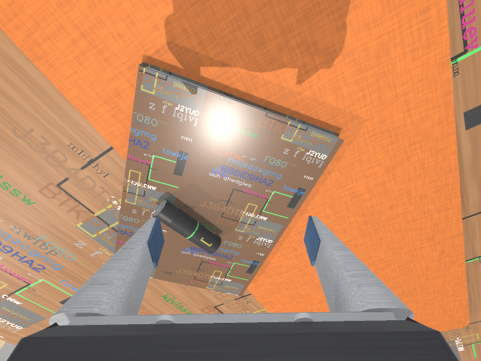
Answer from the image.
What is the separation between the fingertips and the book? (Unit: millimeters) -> about 101 millimeters
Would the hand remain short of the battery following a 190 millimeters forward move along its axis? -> no
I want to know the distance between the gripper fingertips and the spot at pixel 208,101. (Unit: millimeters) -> about 99 millimeters
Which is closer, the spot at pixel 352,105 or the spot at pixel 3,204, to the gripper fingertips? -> the spot at pixel 352,105
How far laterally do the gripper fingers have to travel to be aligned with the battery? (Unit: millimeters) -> left by 42 millimeters
